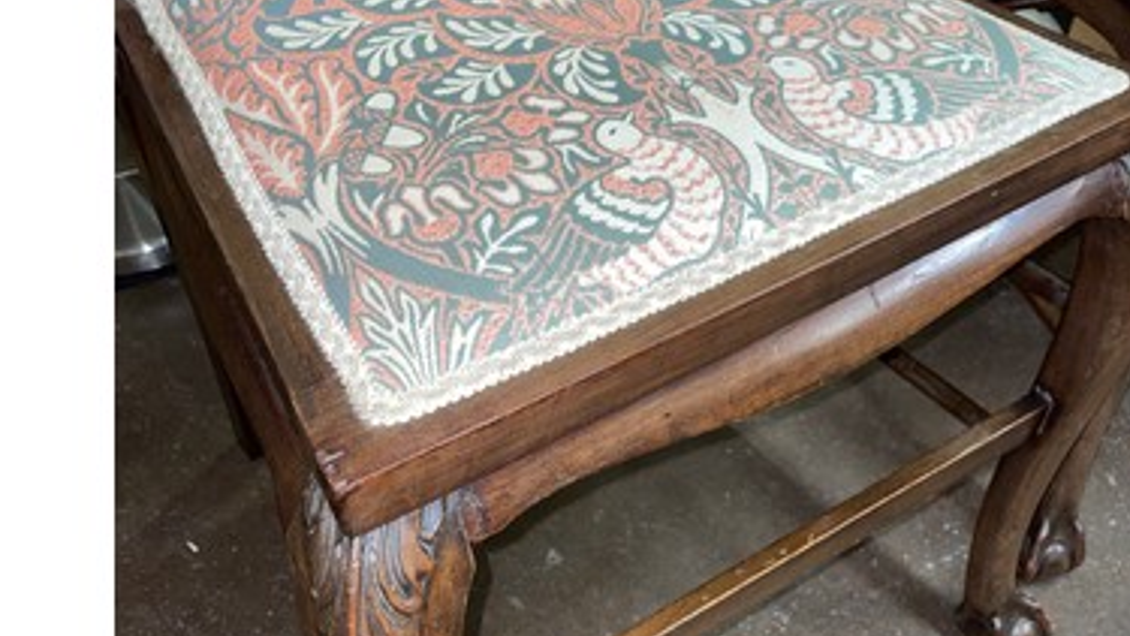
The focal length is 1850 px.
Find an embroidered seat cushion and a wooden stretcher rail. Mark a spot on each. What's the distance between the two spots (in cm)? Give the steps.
Embroidered seat cushion: at (571, 107), depth ≈ 87.3 cm
Wooden stretcher rail: at (739, 592), depth ≈ 98.6 cm
Gap in the image plane ≈ 25.6 cm
Depth gap = 98.6 - 87.3 = 11.3 cm
Total distance = √(gap in the image plane² + depth gap²) = √(25.6² + 11.3²) = 28.0 cm
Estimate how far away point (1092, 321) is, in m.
1.02
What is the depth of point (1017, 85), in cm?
90.8
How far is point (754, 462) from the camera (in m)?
1.38
